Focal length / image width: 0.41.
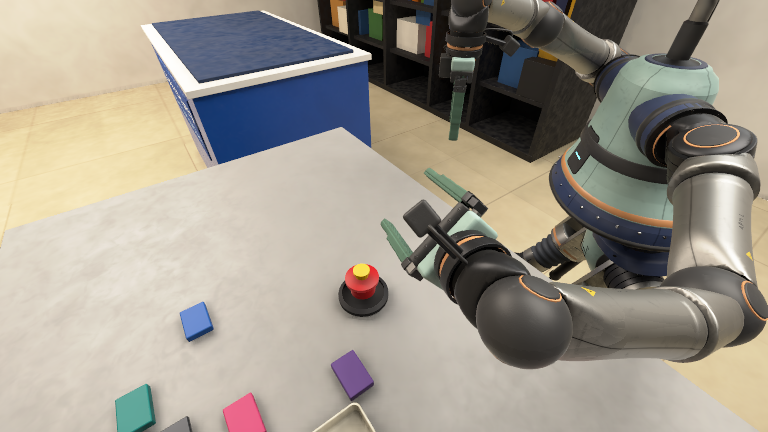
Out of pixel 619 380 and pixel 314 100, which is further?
pixel 314 100

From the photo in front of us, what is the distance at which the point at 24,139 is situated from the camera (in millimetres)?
3127

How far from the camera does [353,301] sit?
22.76 inches

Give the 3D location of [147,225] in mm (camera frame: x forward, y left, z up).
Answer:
(753, 543, -22)

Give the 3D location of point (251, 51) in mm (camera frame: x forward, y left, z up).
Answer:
(1674, 676, 839)

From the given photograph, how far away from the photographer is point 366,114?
187.1 centimetres

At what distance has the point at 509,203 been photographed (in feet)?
7.518

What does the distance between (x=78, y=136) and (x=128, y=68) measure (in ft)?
4.458

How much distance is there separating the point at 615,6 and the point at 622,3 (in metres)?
0.084

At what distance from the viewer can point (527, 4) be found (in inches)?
24.68

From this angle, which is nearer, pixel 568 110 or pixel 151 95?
pixel 568 110

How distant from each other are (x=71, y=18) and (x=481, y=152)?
4.541 meters

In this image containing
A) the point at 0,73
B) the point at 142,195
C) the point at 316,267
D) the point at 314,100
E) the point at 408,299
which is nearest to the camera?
the point at 408,299

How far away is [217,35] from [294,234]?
1.838m

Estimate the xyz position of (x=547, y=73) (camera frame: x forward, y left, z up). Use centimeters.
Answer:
(233.4, -116.4, 101.4)

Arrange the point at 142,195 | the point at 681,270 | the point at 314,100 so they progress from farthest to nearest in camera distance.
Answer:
the point at 314,100
the point at 142,195
the point at 681,270

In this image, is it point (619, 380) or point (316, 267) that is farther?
point (316, 267)

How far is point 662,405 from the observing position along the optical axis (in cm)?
45.5

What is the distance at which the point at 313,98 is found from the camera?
163.4 centimetres

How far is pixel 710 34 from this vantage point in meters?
2.192

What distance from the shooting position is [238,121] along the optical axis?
4.871 ft

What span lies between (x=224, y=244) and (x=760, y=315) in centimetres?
81.0

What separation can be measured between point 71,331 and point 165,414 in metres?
0.257
